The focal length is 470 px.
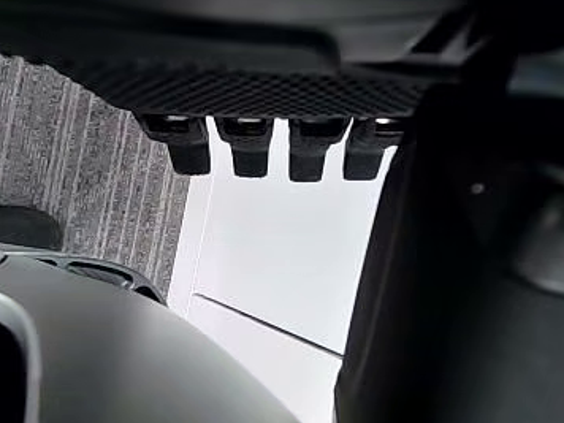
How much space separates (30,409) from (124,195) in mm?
584

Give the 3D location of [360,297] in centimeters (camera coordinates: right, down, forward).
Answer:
(1.1, 1.1, 6.1)

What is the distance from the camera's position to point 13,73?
55.5 cm

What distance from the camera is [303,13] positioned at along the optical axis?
0.048 m

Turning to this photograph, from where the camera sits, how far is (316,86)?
7.4 cm

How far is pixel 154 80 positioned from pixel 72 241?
0.563 m

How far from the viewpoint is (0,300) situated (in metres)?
0.083

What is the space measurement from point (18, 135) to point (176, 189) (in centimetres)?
19.1

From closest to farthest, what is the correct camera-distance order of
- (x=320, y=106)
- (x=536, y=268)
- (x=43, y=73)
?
(x=536, y=268) < (x=320, y=106) < (x=43, y=73)

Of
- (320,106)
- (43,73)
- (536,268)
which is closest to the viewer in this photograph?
(536,268)

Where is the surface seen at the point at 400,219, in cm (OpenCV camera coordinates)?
(1.3, 0.1, 5.3)

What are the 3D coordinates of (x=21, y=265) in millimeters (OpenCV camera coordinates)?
(-57, 12, 104)

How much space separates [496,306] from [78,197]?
605 mm

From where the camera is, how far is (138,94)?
0.084m

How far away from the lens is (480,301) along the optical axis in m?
0.046

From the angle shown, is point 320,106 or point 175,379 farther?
point 320,106

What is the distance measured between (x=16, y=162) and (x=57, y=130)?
0.059 metres

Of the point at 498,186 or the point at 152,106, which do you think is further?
the point at 152,106

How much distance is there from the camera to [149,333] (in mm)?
73

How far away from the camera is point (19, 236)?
538mm

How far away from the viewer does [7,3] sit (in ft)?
0.161

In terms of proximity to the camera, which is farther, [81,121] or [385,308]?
[81,121]
